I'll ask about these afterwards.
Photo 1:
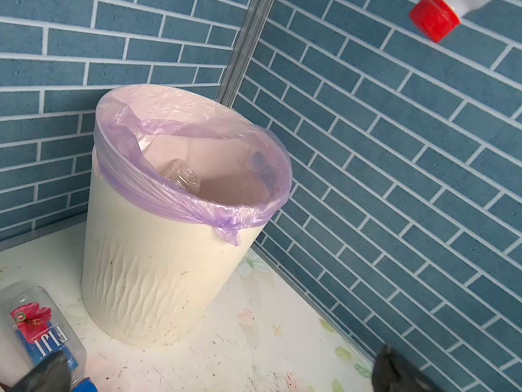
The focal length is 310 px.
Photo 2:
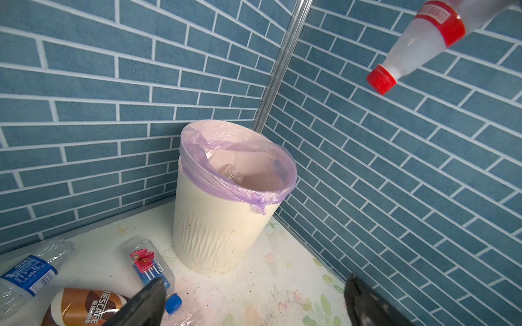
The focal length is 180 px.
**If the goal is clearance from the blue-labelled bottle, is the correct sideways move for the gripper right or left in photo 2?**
right

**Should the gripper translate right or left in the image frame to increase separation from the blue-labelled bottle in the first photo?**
right

